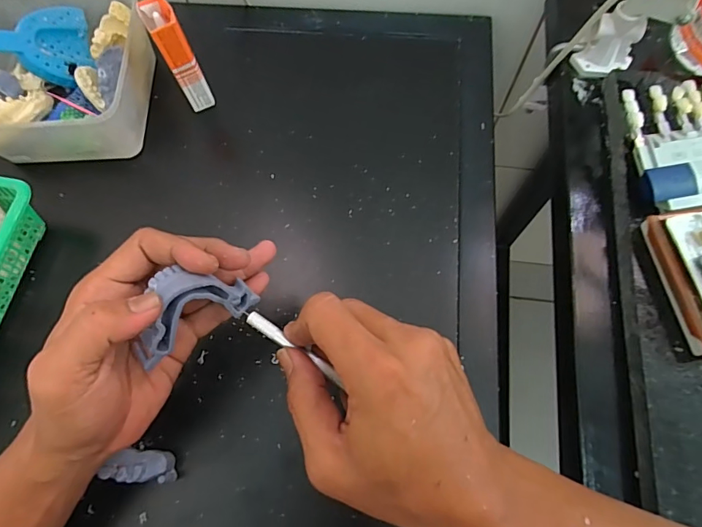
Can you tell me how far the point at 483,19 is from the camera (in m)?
0.478

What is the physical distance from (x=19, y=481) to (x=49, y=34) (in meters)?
0.390

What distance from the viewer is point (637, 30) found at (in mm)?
357

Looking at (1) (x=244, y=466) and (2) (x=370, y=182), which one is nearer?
(1) (x=244, y=466)

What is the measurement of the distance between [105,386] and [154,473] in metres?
0.118

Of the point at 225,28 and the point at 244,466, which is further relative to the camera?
the point at 225,28

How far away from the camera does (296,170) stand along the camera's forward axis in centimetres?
42.0

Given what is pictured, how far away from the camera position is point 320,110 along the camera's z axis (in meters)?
0.441

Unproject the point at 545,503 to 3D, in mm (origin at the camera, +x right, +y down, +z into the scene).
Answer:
(93, 116, 215)

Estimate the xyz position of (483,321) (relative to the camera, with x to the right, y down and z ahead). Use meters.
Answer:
(0.109, 0.048, 0.365)

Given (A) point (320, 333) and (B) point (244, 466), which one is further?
(B) point (244, 466)

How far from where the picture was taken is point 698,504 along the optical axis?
25.7 centimetres

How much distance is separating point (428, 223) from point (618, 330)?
0.167 metres

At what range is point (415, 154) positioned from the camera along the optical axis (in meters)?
0.422

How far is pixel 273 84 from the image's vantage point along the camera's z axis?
0.453 meters

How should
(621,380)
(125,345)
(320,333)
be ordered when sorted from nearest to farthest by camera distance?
(320,333)
(125,345)
(621,380)

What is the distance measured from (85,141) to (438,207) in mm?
324

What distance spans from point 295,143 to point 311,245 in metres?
0.109

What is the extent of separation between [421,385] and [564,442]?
16.5 centimetres

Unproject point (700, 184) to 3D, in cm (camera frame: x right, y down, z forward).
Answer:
(24.5, -5.5, 31.4)

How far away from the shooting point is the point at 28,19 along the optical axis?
1.296 feet

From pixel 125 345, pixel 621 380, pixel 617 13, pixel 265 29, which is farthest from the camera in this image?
pixel 265 29

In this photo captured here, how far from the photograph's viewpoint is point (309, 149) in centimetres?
42.7
